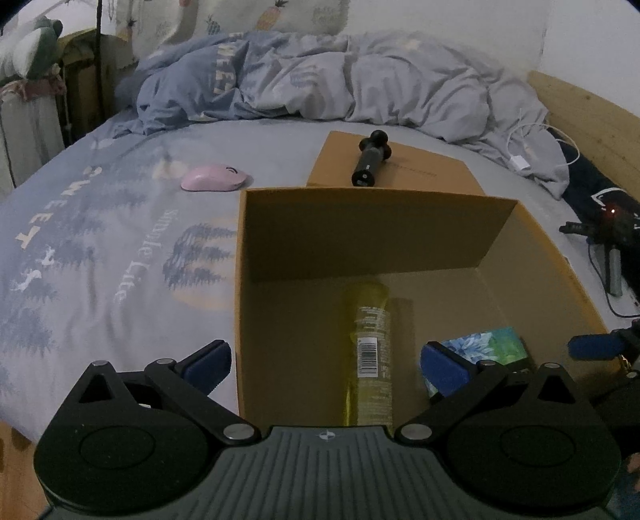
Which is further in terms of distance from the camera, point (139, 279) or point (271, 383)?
point (139, 279)

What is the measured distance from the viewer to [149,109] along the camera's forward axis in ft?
2.055

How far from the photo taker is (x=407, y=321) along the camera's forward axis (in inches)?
11.32

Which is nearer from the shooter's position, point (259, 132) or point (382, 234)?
point (382, 234)

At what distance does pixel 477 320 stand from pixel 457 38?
1.338 metres

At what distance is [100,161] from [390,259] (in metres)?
0.681

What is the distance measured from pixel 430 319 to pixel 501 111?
0.944 meters

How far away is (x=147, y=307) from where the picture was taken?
0.848 feet

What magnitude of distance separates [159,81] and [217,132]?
1.110 feet

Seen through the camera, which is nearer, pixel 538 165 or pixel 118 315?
pixel 118 315

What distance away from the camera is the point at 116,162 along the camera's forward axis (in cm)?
50.1

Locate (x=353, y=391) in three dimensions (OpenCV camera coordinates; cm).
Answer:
(1.8, 8.7, 21.1)

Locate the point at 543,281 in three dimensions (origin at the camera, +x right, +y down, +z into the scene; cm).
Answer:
(21.7, 0.7, 24.7)

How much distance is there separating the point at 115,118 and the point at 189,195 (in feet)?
2.613

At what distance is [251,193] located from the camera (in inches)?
8.37

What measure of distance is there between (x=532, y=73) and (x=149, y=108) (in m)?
1.639

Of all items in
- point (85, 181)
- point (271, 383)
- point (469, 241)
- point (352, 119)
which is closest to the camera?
point (271, 383)

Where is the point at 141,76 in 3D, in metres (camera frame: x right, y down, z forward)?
(-0.718, -0.754, 0.775)

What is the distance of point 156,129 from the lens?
0.627 meters

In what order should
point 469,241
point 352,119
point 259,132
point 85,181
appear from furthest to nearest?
point 352,119, point 259,132, point 85,181, point 469,241

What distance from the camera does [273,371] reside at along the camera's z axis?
23.3 cm

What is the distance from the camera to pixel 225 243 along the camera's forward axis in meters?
0.338

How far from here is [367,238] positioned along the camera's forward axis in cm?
27.9
